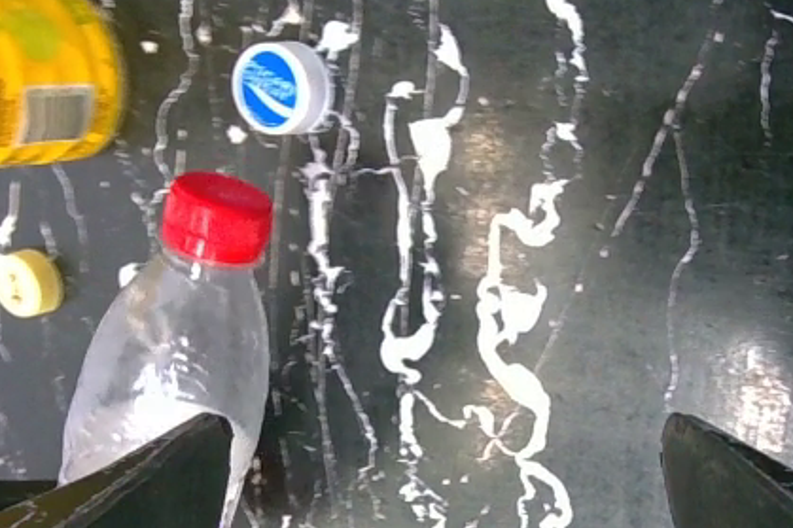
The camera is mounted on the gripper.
The camera is staying still. Which way should the red cap near x=216, y=222 move so it's centred from side to side in the photo?
right
With respect to the red cap near x=216, y=222, what is the relative position of the yellow cap near x=27, y=284 along the camera's left/right, up/down and forward/back axes? Give it in cm.
left 12.3 centimeters, then down 1.0 centimeters, then forward 11.3 centimeters
width of the red cap near x=216, y=222 less than 6 centimeters?
yes
